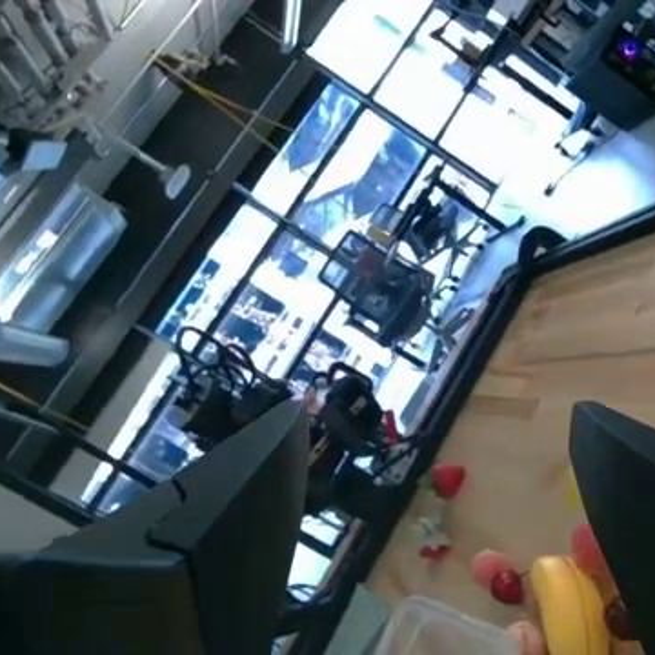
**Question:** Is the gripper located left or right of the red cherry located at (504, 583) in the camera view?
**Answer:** Left

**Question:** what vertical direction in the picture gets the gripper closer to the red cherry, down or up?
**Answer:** Down

